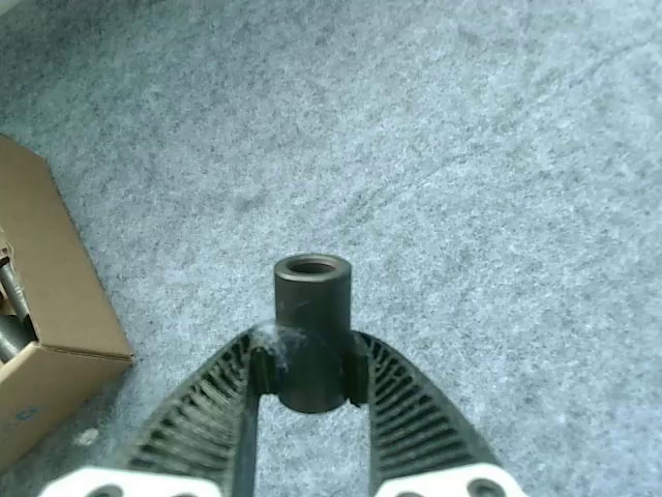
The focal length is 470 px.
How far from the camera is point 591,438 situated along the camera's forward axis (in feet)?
0.501

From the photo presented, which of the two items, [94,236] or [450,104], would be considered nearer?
[450,104]

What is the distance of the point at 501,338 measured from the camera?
170mm

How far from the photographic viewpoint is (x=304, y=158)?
0.220m

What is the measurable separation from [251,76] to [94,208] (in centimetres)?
11.0

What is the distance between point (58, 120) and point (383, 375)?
276 mm

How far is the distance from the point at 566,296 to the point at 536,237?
0.024m

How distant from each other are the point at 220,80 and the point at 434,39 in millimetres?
114

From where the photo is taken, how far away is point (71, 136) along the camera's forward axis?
27.5 cm

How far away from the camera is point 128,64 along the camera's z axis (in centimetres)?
28.0

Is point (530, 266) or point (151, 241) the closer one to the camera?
point (530, 266)

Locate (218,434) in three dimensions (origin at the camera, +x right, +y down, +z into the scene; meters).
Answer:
(-0.023, 0.034, 0.086)

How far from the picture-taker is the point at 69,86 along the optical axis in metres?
0.291

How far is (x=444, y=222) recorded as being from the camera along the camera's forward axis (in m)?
0.191

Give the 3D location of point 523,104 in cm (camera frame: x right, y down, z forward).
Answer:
(7.6, -6.1, 19.7)

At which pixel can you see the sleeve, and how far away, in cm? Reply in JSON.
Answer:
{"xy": [311, 312], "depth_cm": 10.0}

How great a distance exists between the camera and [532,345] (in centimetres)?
16.6

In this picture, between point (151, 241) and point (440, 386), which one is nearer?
point (440, 386)
